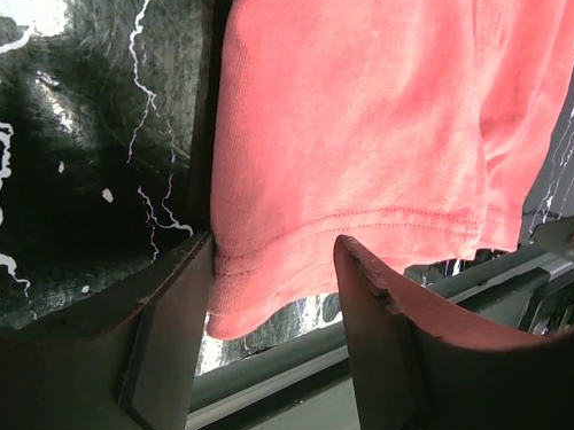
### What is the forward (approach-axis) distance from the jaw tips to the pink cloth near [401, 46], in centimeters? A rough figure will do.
6 cm.

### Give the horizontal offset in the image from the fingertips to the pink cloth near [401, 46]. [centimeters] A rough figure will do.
Right: 5 cm.

